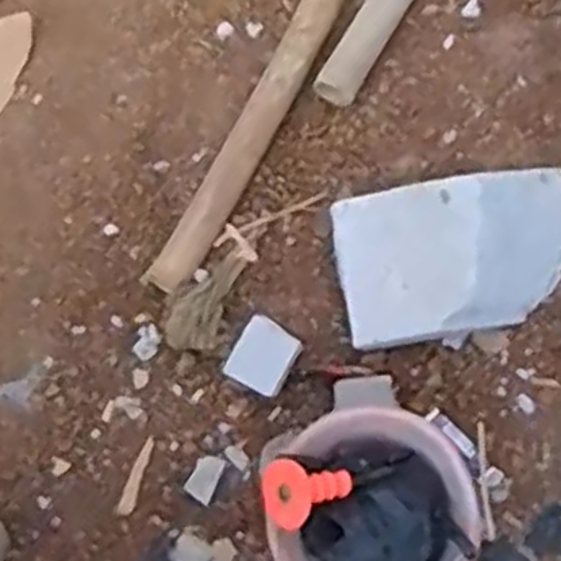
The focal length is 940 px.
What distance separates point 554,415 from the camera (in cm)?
127.7

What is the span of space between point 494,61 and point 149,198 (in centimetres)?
55.9

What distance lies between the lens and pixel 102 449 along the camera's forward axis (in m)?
1.29

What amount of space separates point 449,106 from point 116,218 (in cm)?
52.4

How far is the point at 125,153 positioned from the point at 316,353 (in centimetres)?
42.1

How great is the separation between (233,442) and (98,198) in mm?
415

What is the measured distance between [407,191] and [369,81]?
23.3 cm

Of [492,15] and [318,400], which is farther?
[492,15]

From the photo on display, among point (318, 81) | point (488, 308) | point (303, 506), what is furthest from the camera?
point (318, 81)

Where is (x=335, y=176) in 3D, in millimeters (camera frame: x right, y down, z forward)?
(83, -156, 1401)

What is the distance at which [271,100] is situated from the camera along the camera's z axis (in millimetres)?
1368

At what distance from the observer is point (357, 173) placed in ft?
4.57

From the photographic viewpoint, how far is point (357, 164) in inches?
54.94

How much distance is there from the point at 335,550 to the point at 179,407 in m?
0.32

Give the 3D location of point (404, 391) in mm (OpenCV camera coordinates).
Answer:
(169, 150, 1277)

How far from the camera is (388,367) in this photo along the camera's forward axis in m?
1.27

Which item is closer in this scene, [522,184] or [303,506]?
[303,506]

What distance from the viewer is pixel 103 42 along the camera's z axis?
4.831ft

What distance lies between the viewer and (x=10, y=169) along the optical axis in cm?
140.5

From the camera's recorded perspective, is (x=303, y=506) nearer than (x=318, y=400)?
Yes

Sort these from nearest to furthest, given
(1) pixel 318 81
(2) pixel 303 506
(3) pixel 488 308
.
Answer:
(2) pixel 303 506
(3) pixel 488 308
(1) pixel 318 81

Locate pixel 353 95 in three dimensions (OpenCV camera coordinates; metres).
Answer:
(0.108, -0.274, 1.384)

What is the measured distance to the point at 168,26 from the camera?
148.1 cm
